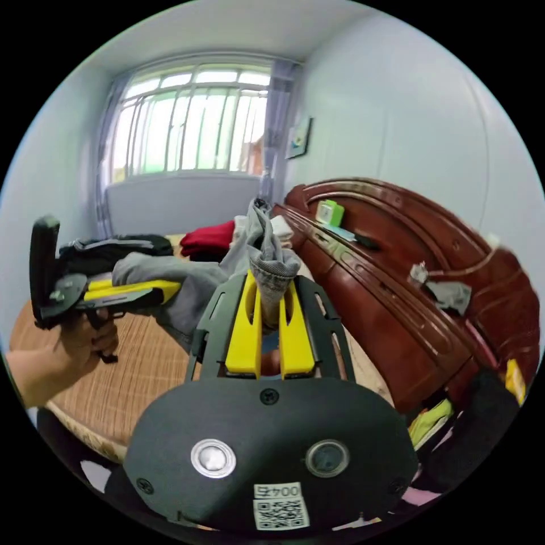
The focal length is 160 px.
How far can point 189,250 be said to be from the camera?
2.848ft

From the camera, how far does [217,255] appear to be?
87.0 centimetres
